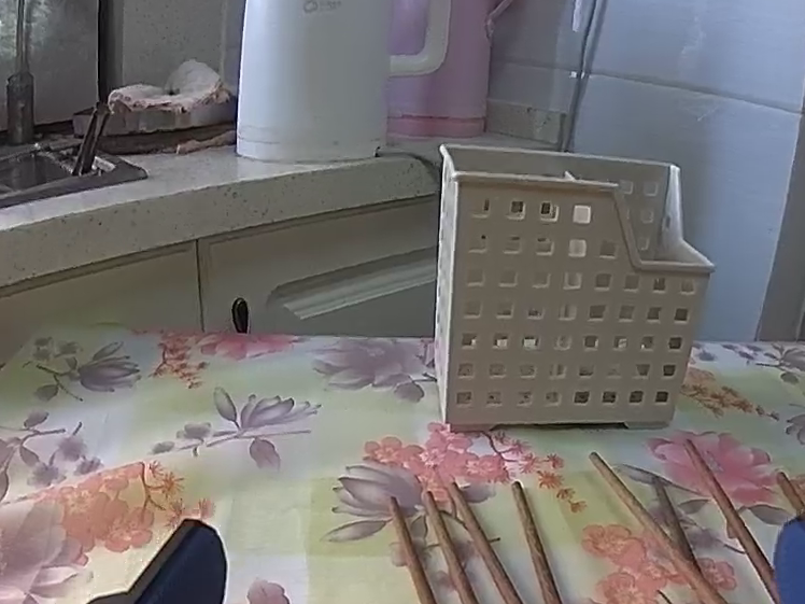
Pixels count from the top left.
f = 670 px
- breadth of the basket at (572, 289): 0.148 metres
- the basket at (572, 289) distance from viewpoint: 0.348 metres
